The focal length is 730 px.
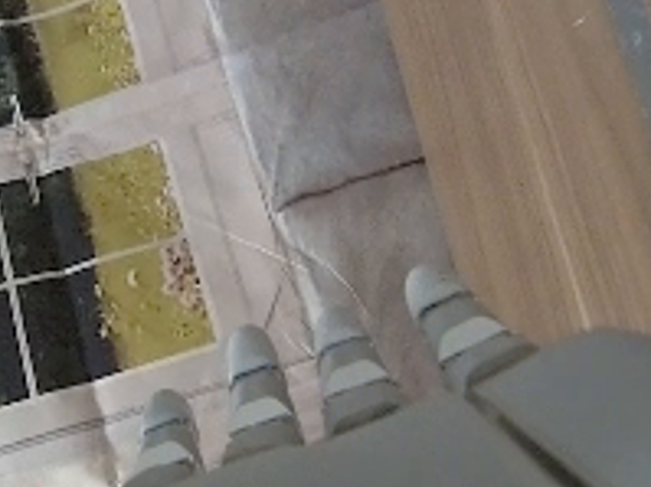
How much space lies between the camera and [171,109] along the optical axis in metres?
0.517

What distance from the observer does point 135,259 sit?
48.1 centimetres

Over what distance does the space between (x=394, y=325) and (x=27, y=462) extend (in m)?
0.251

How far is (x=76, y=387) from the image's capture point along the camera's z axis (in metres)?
0.444

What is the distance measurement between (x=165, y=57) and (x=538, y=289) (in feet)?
0.962

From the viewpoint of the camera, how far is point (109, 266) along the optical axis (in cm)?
47.6

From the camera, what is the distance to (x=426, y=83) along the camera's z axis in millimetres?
484

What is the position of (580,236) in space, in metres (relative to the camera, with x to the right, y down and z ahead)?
(0.101, -0.002, 0.341)

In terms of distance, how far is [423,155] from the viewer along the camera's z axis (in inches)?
20.86

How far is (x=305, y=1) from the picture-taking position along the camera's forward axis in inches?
21.37

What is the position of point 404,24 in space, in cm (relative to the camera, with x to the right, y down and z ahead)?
(4.4, -12.9, 50.1)

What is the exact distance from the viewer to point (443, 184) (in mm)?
500

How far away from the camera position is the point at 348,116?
1.729 ft

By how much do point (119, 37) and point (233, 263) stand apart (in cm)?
18.1

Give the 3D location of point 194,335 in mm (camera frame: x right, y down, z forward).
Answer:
(-89, 56, 471)
